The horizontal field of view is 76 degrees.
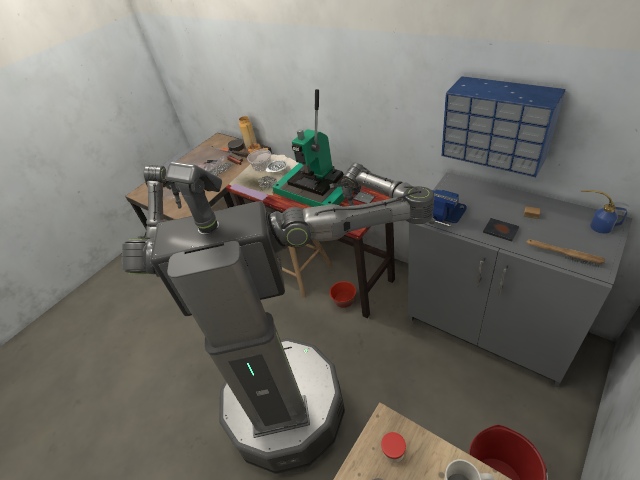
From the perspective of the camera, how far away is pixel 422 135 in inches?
80.38

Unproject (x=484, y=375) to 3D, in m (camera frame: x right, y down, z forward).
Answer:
(0.851, 0.701, 2.131)

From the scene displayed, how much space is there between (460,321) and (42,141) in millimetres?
2688

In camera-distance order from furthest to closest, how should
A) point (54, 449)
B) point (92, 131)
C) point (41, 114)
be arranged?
point (92, 131) > point (41, 114) > point (54, 449)

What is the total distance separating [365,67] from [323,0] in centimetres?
34.9

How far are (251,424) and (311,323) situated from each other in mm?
778

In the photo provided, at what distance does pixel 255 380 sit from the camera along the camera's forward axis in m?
1.511

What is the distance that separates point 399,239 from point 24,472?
2414 mm

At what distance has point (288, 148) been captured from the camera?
2.718 meters

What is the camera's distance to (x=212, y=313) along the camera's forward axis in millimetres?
1249

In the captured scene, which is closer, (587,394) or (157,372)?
(587,394)

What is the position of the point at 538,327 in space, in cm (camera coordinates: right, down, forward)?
(96.4, 38.6, 181.6)

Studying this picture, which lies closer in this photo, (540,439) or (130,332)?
(540,439)

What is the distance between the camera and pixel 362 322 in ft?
8.101

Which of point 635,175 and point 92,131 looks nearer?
point 635,175

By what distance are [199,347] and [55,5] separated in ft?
7.115

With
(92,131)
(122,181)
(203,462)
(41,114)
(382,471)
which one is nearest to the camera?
(382,471)

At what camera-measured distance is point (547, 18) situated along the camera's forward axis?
4.705 feet

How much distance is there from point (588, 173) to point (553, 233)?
0.925ft

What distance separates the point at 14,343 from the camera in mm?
2744

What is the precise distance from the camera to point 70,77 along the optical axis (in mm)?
2567

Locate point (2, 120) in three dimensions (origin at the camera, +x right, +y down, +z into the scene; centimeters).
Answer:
(-181.6, -68.4, 235.5)

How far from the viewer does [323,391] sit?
1.921m
